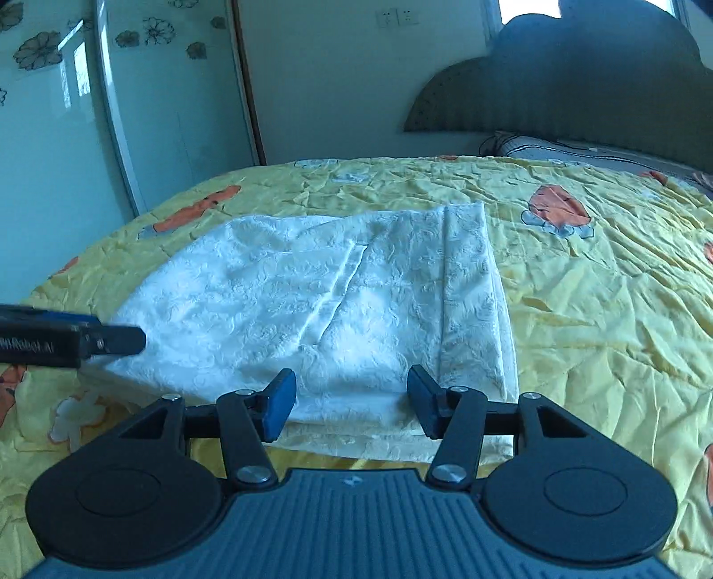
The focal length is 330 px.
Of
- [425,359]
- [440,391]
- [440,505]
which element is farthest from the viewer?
[425,359]

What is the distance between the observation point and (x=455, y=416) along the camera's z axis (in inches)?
3.09

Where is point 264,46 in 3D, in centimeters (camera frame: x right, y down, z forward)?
(-41.7, -119.6, 122.8)

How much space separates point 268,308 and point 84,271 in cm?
37.8

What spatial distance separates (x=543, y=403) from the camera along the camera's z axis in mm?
80

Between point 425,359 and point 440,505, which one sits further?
point 425,359

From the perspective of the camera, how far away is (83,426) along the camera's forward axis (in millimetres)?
166

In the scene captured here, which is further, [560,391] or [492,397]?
[560,391]

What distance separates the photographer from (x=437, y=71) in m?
1.120

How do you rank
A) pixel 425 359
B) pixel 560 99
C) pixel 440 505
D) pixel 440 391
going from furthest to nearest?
pixel 560 99
pixel 425 359
pixel 440 391
pixel 440 505

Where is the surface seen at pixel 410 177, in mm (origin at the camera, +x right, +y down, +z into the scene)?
(98, -202, 532)

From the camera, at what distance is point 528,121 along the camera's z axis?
1089 mm

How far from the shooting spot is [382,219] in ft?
0.933

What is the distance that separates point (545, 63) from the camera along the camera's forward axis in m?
0.918

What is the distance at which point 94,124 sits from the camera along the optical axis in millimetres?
704

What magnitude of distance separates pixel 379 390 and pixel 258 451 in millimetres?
90

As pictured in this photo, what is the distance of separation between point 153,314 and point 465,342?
209mm

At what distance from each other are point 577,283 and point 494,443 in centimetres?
18.7

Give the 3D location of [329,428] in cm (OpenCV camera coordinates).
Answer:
(-1.0, 5.8, 14.0)

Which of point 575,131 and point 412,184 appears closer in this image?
point 412,184

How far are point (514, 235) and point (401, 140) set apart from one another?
47.27 inches

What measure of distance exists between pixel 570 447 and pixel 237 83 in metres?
1.754

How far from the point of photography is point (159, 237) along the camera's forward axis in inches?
17.82
